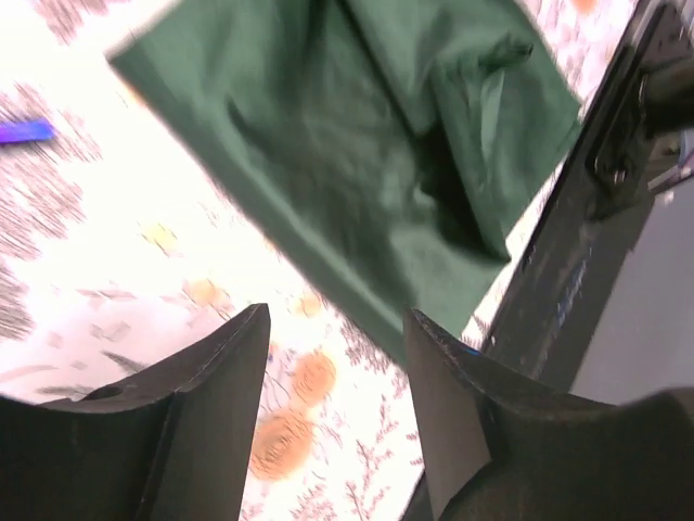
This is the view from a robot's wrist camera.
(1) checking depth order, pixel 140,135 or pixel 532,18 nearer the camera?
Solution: pixel 140,135
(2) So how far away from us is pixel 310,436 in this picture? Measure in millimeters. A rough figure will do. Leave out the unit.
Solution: 245
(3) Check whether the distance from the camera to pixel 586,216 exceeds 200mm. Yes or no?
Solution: yes
